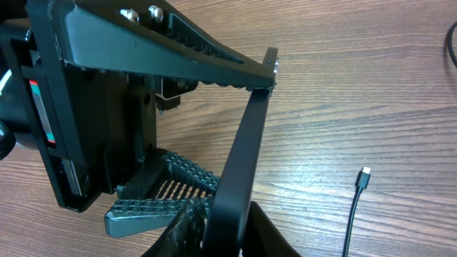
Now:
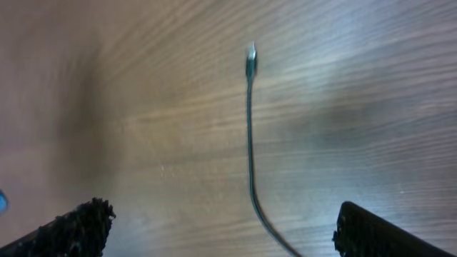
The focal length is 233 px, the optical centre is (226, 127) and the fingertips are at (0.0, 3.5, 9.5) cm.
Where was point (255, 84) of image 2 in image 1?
[361, 195]
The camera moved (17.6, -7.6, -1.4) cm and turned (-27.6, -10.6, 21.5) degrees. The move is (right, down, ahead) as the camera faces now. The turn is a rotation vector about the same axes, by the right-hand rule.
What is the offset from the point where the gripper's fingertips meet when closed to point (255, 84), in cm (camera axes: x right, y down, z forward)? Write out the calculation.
Match in image 1: (361, 195)
Lens distortion: small
Corrected for the turn = (361, 195) rotated by (27.6, 10.6, -21.5) degrees = (428, 10)
Parallax in x = 428 - 255 = 173 px
Pixels from centre = 428 - 226 = 202 px
Depth = (focal length * move right - pixels from centre * move ahead) / parallax = (233 * 17.6 - 202 * (-1.4)) / 173 = (4100.8 - (-282.8)) / 173 = 4383.6 / 173 = 25.3 cm
Right of the camera = (x - centre x) * depth / focal length = (255 - 226) * 25.3 / 233 = 3.1 cm
Down from the camera = (y - centre y) * depth / focal length = (84 - 127) * 25.3 / 233 = -4.7 cm
From the fingertips = (right, down, depth) - fingertips = (3.1, -4.7, 25.3) - (0.0, 3.5, 9.5) = (3.1, -8.2, 15.8) cm
Between the fingers? no
